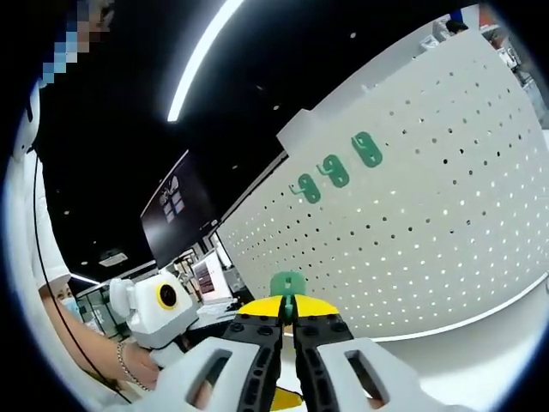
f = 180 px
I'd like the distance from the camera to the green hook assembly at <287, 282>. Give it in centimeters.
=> Around 12.7 centimeters.
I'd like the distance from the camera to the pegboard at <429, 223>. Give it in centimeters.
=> Around 16.6 centimeters.
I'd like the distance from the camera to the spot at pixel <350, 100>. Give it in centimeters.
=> Around 226.2 centimeters.
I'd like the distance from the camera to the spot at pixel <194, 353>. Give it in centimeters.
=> Around 4.5 centimeters.
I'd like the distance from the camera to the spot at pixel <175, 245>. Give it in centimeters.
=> Around 74.9 centimeters.
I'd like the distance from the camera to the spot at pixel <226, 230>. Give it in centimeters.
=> Around 46.5 centimeters.
